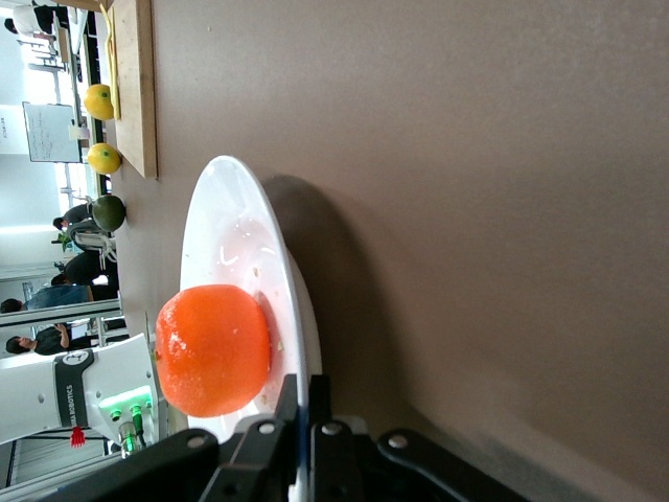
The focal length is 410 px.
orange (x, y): 213,349
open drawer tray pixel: Open drawer tray not visible
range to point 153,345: 29 inches
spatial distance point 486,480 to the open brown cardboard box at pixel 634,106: No open brown cardboard box in this image
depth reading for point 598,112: 3 inches
